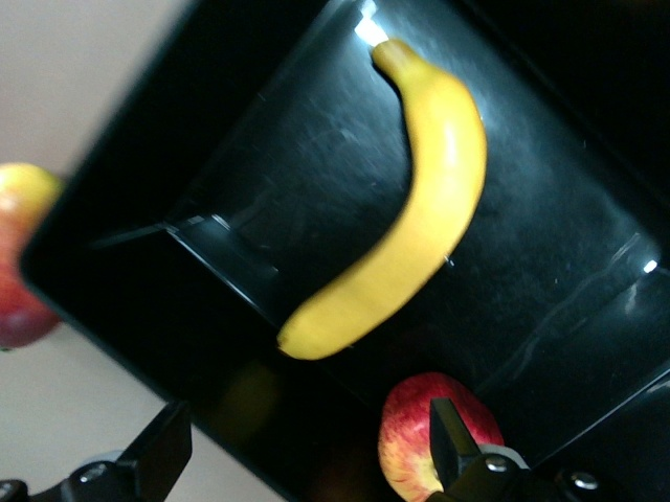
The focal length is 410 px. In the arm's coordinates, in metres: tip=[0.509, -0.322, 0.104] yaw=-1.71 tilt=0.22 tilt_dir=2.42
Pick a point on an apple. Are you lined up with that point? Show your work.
Apple: at (403, 449)
Spot straight below the gripper: (336, 327)
Error right in the image ≈ 0.040 m
Error up in the image ≈ -0.061 m
Image right, in the arm's axes = (cos(yaw), sin(yaw)) = (cos(-1.71), sin(-1.71)) = (-0.139, -0.990)
Image up, in the arm's axes = (-sin(yaw), cos(yaw)) = (0.990, -0.139)
Move = error right * image right + error up * image up = 0.040 * (-0.139, -0.990) + (-0.061) * (0.990, -0.139) = (-0.066, -0.031) m
Target = tip + move = (0.509, -0.322) + (-0.066, -0.031) = (0.443, -0.353) m
Length of the move = sqrt((-0.066)^2 + (-0.031)^2) = 0.073 m
Lined up (within 0.02 m)? 0.073 >= 0.02, so no
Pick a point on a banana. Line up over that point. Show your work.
Banana: at (445, 128)
Spot straight below the gripper: (336, 327)
Error right in the image ≈ 0.057 m
Error up in the image ≈ 0.110 m
Image right, in the arm's axes = (cos(yaw), sin(yaw)) = (cos(-1.71), sin(-1.71)) = (-0.139, -0.990)
Image up, in the arm's axes = (-sin(yaw), cos(yaw)) = (0.990, -0.139)
Move = error right * image right + error up * image up = 0.057 * (-0.139, -0.990) + 0.110 * (0.990, -0.139) = (0.101, -0.072) m
Target = tip + move = (0.509, -0.322) + (0.101, -0.072) = (0.610, -0.394) m
Length of the move = sqrt(0.101^2 + (-0.072)^2) = 0.124 m
Lined up before the move (within 0.02 m)? 0.124 >= 0.02, so no
